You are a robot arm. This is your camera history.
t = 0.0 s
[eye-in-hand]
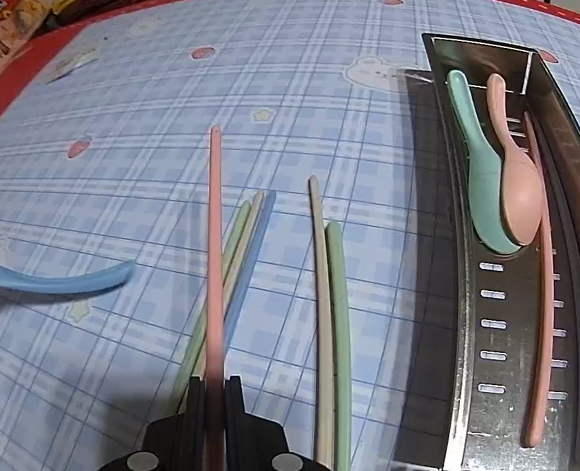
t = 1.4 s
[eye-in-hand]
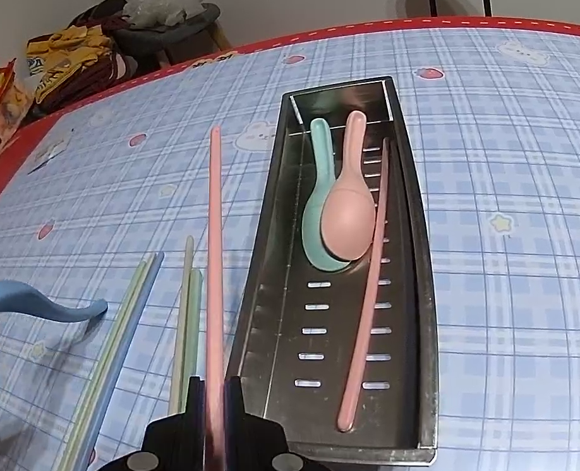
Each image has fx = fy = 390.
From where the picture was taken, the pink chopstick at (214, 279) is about 0.149 m away.
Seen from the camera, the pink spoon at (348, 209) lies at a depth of 0.242 m.
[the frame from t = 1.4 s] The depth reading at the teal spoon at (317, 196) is 0.266 m.
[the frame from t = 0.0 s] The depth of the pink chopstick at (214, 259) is 0.155 m.
